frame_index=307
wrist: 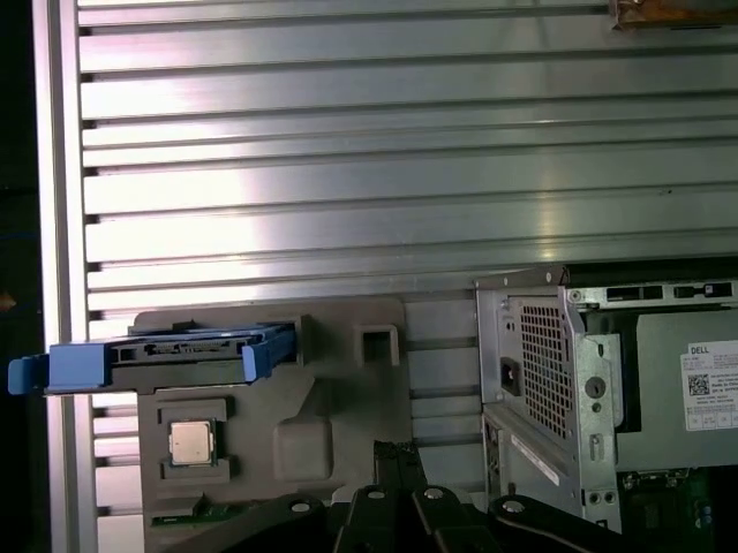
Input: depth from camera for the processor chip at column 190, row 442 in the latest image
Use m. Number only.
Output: 0.349
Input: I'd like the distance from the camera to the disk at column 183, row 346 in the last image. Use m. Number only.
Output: 0.220
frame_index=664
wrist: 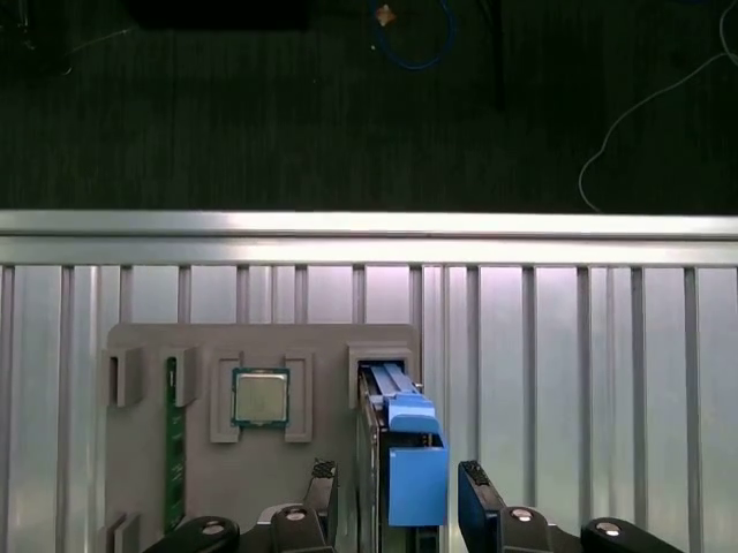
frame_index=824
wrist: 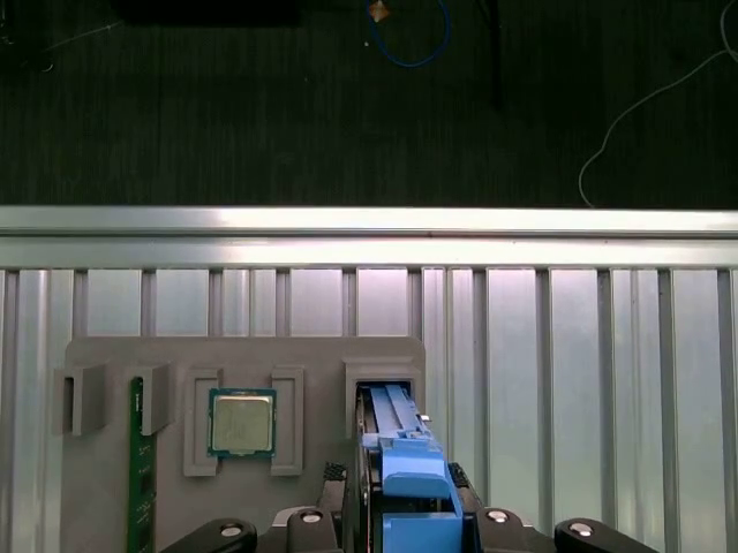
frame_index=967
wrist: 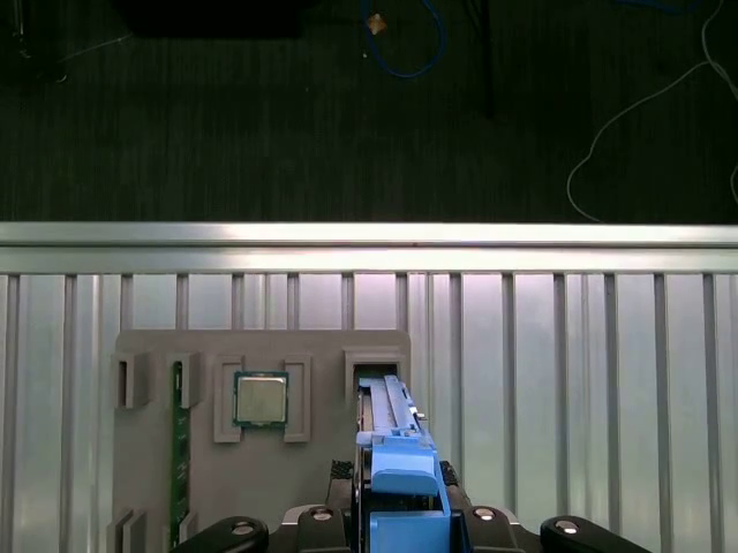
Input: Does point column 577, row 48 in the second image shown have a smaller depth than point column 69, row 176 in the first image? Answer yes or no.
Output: no
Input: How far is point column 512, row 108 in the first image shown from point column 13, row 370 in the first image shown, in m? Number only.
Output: 0.384
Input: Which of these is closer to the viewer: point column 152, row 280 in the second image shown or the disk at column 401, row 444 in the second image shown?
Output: disk at column 401, row 444 in the second image shown
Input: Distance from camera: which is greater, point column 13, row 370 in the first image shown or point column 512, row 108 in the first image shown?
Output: point column 512, row 108 in the first image shown
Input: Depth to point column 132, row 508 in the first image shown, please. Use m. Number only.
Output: 0.365
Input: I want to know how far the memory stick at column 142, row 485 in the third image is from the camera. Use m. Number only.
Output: 0.241
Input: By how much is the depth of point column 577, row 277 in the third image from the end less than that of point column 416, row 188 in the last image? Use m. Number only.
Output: 0.846
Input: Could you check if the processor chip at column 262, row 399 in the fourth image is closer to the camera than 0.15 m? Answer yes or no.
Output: no
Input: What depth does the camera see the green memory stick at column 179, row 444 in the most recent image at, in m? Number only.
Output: 0.299
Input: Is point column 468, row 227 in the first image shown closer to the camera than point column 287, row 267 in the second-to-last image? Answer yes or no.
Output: no
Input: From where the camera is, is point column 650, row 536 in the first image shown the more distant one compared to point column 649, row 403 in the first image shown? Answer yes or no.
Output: yes
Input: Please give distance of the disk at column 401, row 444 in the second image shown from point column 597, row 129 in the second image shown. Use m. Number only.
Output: 1.254
